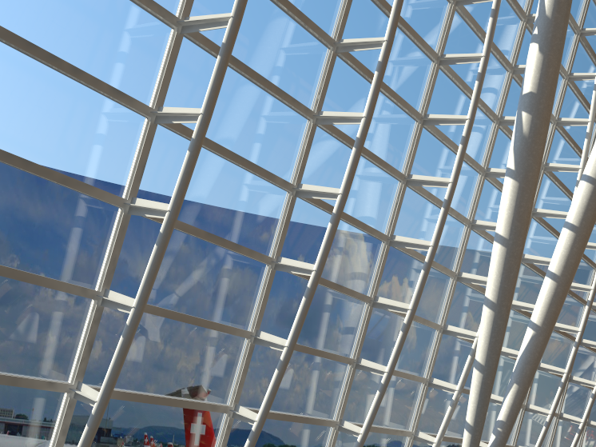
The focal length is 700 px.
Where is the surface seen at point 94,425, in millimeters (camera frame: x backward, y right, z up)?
(-7553, -2246, -2224)

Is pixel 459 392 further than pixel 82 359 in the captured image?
Yes

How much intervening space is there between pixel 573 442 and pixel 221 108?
1555 centimetres

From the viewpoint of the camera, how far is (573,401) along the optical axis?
21.0m

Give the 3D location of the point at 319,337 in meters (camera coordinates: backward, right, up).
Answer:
(-11.41, 0.36, -1.85)

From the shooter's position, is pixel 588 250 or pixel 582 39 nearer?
pixel 582 39

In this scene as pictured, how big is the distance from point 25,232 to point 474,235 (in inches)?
393

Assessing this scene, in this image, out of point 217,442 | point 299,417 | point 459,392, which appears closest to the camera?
point 217,442

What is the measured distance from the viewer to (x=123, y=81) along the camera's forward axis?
819cm

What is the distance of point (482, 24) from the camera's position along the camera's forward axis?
14106 mm

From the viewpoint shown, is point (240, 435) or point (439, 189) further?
point (439, 189)

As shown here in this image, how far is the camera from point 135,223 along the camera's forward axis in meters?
8.48

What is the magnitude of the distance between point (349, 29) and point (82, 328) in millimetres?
6086

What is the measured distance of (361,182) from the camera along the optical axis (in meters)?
11.8

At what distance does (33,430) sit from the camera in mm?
7690

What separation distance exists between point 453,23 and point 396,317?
5441mm

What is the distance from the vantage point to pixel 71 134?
305 inches

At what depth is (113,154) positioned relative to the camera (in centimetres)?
818

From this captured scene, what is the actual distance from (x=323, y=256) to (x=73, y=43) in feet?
13.6

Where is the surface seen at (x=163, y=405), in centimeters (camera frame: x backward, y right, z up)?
(-907, -178, -240)

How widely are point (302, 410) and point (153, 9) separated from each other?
6.45 meters

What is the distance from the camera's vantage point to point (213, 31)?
911 centimetres

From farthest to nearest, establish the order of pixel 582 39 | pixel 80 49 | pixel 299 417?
pixel 582 39, pixel 299 417, pixel 80 49
